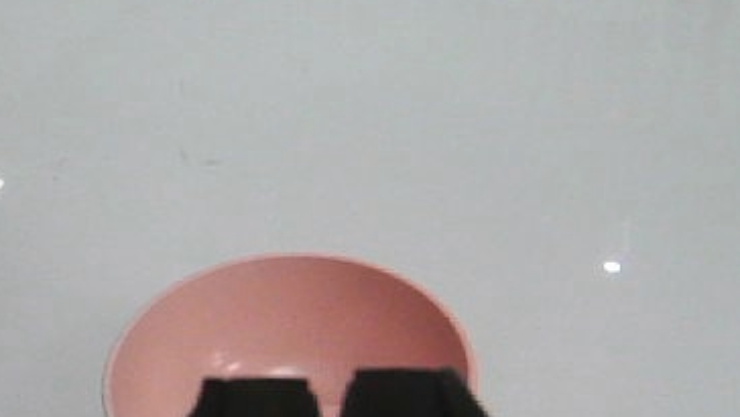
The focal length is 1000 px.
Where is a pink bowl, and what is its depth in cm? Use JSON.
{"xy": [273, 320], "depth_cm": 42.0}
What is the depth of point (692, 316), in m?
0.47
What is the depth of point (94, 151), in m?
0.61
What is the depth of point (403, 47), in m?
0.73
